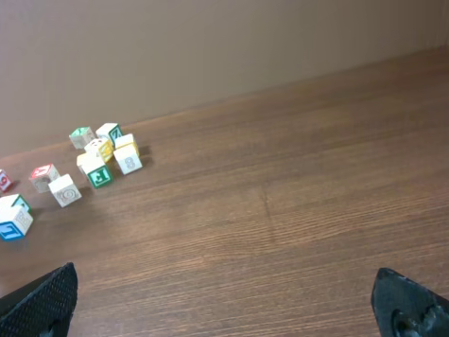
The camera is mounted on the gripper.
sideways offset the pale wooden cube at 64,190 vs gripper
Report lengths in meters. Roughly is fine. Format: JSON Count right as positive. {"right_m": -0.22}
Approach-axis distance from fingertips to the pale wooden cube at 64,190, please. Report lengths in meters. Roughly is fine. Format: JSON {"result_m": 0.30}
